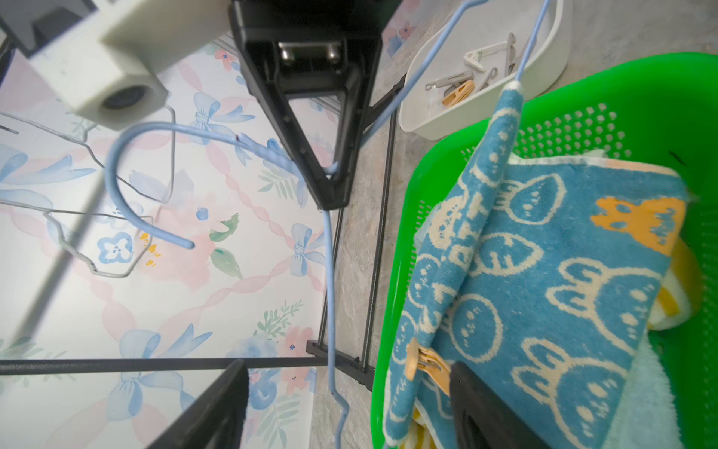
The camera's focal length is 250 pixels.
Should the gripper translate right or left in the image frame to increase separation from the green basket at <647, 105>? left
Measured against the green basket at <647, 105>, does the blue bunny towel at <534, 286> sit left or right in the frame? left
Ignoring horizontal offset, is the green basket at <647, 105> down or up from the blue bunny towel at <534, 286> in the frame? up
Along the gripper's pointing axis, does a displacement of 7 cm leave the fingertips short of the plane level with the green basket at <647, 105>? yep
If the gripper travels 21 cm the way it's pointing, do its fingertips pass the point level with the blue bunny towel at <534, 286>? yep
